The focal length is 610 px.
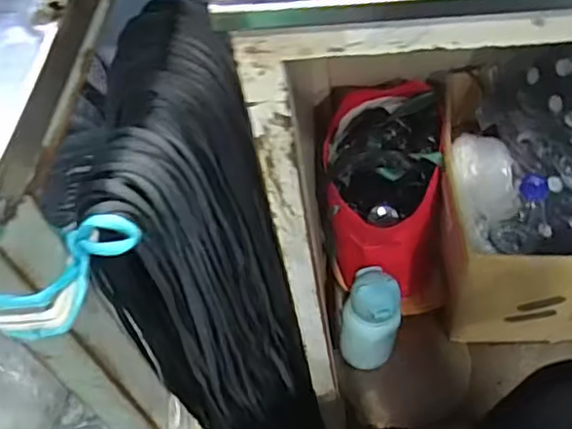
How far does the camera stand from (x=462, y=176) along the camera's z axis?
0.803 metres

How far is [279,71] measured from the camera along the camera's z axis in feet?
1.074

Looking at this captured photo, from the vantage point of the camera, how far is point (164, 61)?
0.417 meters

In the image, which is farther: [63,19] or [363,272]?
[363,272]

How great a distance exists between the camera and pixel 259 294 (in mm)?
545

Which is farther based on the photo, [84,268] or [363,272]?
[363,272]

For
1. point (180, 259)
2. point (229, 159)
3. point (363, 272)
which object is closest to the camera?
point (180, 259)

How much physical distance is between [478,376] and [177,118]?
0.696m

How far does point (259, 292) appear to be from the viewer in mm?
544

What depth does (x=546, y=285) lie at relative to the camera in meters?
0.734

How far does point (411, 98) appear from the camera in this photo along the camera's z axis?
837 mm

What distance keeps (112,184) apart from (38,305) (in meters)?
0.085

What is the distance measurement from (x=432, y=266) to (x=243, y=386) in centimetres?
49.2

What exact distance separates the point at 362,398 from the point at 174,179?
2.061ft

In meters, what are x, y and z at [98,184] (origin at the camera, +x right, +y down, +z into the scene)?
(-0.094, -0.015, 0.323)

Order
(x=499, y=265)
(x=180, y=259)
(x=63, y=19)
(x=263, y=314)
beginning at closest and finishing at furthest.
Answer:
(x=63, y=19)
(x=180, y=259)
(x=263, y=314)
(x=499, y=265)

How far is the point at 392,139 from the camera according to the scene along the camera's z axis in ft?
2.685

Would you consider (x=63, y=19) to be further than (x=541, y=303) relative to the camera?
No

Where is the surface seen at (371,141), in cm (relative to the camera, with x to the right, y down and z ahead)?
(11.4, -9.6, 80.1)

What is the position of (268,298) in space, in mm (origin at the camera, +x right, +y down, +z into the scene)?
(-15, 79, 570)

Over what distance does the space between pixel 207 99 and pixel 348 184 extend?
1.270ft

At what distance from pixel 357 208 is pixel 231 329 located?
32.2cm

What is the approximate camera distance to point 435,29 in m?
0.301
